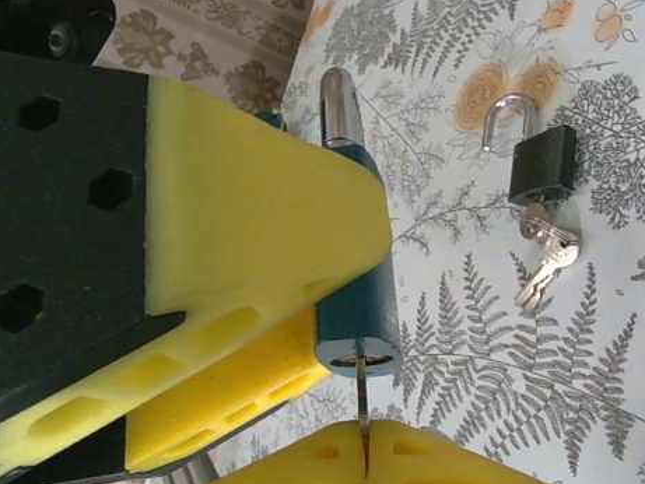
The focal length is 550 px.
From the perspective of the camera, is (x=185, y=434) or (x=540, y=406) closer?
(x=185, y=434)

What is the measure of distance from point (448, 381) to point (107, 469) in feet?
0.602

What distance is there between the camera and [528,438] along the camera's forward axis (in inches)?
8.30

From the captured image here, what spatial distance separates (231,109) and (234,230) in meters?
0.019

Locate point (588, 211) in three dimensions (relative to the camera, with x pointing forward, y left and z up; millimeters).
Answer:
(215, -108, 12)

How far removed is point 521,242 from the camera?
0.243 m

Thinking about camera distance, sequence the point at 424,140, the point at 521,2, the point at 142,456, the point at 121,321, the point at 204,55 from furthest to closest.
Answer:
the point at 204,55 → the point at 424,140 → the point at 521,2 → the point at 142,456 → the point at 121,321

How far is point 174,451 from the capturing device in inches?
4.71

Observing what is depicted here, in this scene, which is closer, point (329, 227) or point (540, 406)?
point (329, 227)

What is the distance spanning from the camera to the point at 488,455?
0.741 feet

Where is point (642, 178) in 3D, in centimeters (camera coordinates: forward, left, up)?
(19.7, -12.1, 2.4)

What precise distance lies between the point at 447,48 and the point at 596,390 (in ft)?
0.779

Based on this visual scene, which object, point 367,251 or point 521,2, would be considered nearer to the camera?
point 367,251

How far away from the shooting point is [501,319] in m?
0.240

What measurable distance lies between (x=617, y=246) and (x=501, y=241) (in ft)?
0.202

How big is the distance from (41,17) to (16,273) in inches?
3.55

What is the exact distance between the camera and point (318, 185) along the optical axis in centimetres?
8.1

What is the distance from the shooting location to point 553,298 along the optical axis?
0.218 metres

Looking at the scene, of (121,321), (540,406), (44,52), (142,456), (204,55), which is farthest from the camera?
(204,55)

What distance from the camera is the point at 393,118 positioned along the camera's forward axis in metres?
0.381

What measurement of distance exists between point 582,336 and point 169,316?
181 mm

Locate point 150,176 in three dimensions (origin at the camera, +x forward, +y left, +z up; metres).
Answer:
(0.071, 0.022, 0.008)

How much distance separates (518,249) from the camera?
0.243 m
